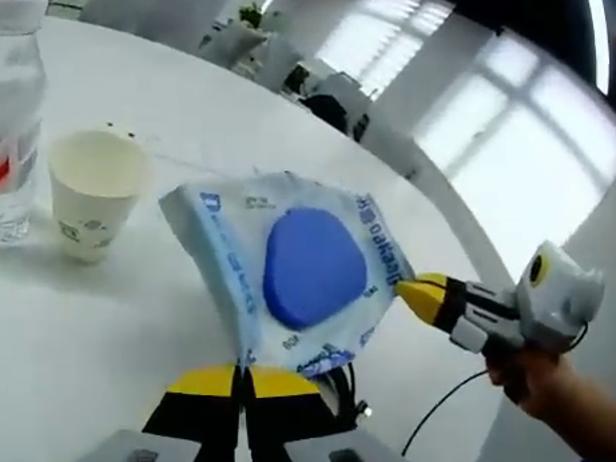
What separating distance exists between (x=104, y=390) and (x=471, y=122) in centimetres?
292.6

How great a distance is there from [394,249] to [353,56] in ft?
13.78

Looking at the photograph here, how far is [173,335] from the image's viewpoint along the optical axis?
19.5cm

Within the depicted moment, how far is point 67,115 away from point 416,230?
867mm

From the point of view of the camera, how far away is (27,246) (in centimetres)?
14.2

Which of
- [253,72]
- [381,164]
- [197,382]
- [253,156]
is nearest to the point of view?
[197,382]

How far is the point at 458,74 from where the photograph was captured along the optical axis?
2.33 meters

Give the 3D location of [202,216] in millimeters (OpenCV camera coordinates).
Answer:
(-46, -6, 118)

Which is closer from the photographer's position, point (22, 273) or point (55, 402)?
point (55, 402)

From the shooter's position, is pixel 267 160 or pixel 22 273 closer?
pixel 22 273

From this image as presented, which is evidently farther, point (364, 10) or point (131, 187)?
point (364, 10)

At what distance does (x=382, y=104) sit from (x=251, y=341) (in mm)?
3444

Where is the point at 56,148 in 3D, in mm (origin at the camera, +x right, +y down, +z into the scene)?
(-163, -57, 127)

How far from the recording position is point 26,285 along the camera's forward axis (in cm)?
12.7

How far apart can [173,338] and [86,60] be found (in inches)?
21.37

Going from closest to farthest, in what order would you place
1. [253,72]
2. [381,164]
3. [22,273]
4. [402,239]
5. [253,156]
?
[22,273] → [253,156] → [402,239] → [381,164] → [253,72]

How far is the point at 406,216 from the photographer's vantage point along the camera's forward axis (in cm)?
83.6

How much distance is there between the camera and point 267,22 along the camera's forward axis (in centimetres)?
307.6

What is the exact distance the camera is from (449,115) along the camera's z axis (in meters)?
2.40

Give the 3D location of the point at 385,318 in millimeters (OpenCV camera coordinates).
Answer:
(121, 130, 407)

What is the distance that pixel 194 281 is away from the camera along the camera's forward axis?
0.786 feet

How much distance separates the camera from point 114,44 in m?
0.45

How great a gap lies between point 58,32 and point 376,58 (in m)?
3.75
